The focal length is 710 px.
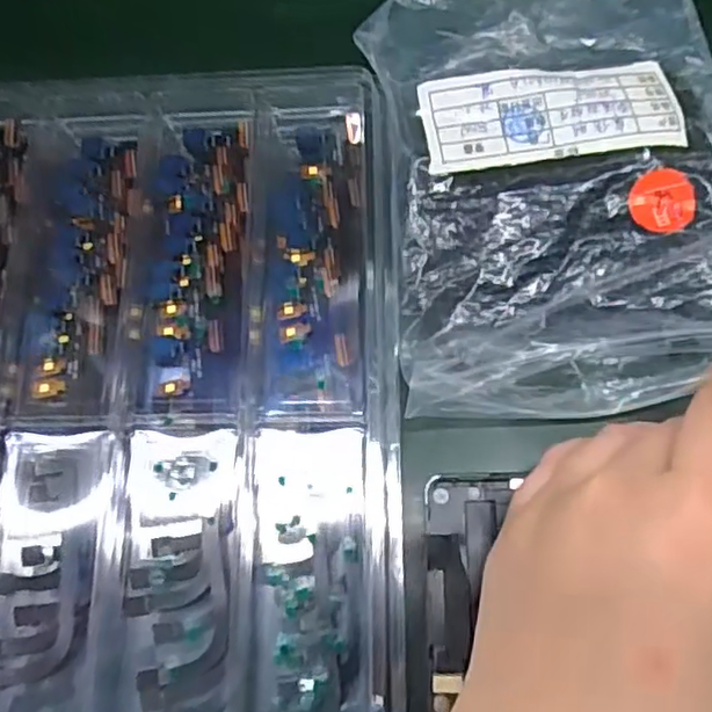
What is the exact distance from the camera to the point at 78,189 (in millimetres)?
279

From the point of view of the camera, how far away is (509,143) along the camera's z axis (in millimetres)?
257

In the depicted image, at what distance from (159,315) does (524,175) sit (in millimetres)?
142

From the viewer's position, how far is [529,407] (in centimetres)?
24.5

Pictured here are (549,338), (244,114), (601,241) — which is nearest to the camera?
(549,338)

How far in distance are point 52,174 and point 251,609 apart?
0.181 m

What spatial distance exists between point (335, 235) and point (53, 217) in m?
0.107

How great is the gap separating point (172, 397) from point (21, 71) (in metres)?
0.273

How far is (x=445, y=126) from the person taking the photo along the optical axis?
258 mm

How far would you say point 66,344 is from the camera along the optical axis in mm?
259

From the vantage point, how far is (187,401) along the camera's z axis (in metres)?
0.246

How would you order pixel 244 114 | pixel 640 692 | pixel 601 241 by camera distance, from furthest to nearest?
pixel 244 114 → pixel 601 241 → pixel 640 692

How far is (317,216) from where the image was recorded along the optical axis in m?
0.274

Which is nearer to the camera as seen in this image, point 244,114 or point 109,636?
point 109,636

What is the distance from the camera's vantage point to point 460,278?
0.257 m

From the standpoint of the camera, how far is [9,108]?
0.931 feet

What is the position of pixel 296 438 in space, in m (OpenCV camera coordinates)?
(-0.020, 0.028, 0.246)

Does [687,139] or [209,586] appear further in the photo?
[687,139]

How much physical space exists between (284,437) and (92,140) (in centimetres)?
14.3

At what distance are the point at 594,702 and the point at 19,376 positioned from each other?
0.678ft

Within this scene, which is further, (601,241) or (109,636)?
(601,241)

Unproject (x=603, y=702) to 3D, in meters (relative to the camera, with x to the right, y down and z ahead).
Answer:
(0.052, 0.072, 0.147)

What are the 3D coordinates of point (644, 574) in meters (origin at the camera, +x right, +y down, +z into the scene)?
(0.063, 0.047, 0.152)
